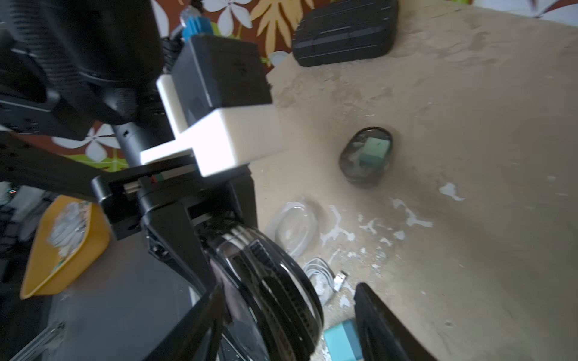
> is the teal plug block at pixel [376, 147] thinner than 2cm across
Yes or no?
No.
